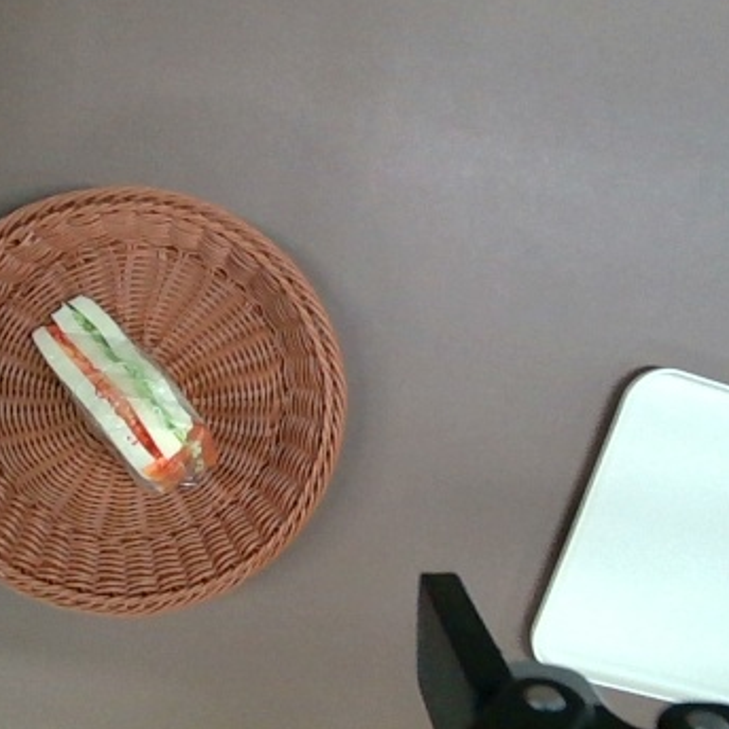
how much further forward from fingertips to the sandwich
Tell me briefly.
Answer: Something like 34.0cm.
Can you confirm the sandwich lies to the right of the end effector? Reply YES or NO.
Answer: NO
